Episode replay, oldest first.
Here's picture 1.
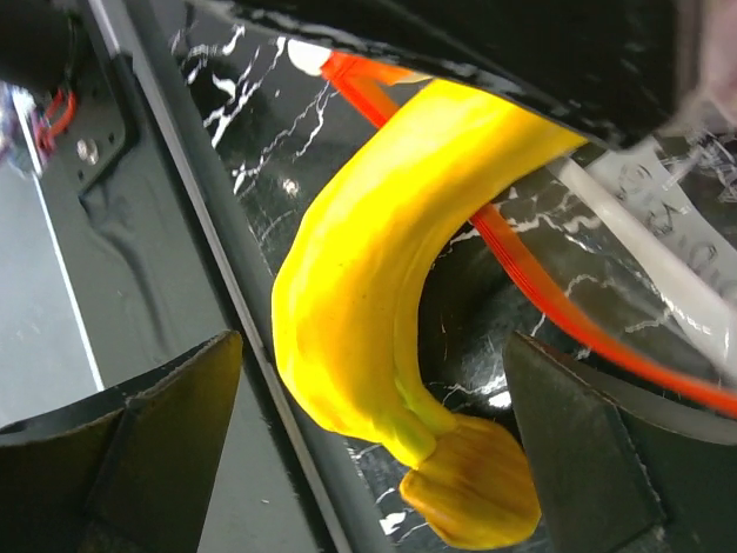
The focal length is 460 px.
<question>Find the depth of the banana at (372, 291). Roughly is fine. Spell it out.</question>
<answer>six inches</answer>
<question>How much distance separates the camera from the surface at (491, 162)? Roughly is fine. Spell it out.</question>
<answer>five inches</answer>
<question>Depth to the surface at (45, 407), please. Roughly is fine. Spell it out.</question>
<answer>fourteen inches</answer>
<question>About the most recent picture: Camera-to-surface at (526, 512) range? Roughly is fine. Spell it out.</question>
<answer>six inches</answer>
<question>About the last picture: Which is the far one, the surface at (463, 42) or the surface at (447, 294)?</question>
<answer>the surface at (447, 294)</answer>
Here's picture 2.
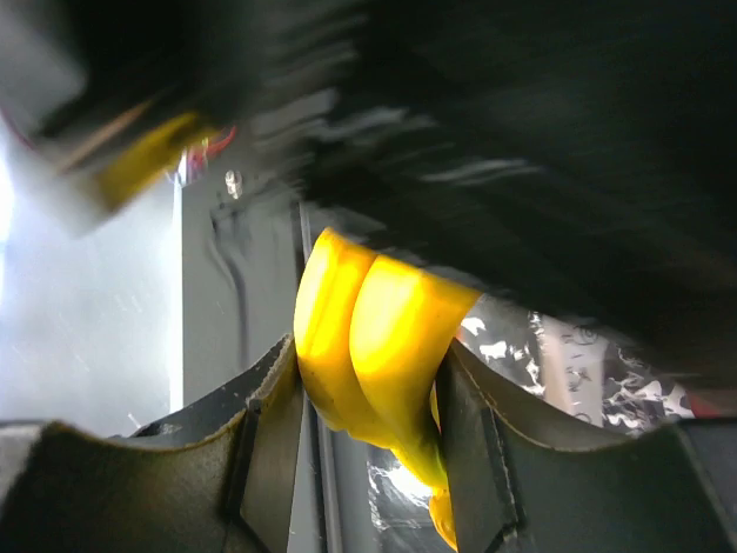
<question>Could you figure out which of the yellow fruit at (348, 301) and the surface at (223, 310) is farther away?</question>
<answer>the surface at (223, 310)</answer>
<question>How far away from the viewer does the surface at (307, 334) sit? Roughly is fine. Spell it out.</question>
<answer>five inches</answer>
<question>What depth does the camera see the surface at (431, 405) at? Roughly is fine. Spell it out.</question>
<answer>five inches</answer>
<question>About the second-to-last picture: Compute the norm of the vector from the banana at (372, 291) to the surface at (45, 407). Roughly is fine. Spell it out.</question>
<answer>thirteen inches</answer>
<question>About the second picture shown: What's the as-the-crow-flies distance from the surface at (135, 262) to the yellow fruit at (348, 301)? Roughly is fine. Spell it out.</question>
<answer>fifteen inches</answer>
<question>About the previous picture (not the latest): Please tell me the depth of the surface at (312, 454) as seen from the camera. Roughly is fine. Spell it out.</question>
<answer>nine inches</answer>
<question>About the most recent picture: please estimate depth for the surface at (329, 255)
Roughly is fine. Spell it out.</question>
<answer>five inches</answer>
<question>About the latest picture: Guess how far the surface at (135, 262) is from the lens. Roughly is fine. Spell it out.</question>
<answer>seventeen inches</answer>
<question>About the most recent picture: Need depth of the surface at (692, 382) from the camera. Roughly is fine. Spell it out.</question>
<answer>three inches</answer>
